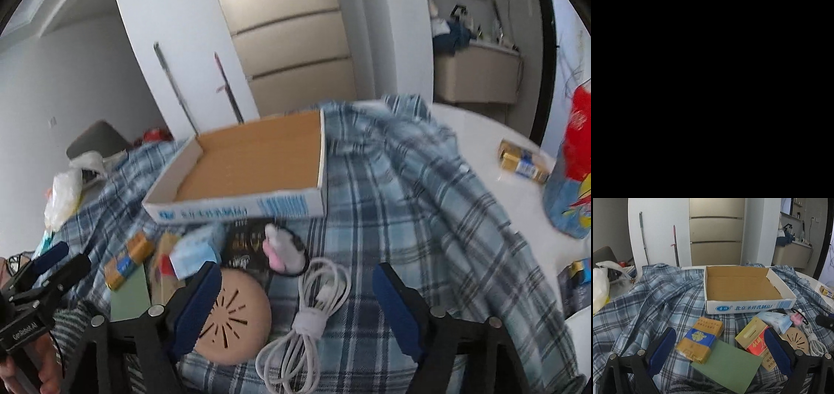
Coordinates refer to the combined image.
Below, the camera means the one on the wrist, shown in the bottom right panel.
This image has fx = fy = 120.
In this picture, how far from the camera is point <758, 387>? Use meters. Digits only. 0.117
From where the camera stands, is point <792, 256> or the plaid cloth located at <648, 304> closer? plaid cloth located at <648, 304>
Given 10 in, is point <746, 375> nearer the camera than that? Yep.
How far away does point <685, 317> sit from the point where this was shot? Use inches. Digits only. 10.0
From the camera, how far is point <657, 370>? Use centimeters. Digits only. 6.3
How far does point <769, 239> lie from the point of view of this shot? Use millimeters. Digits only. 1144
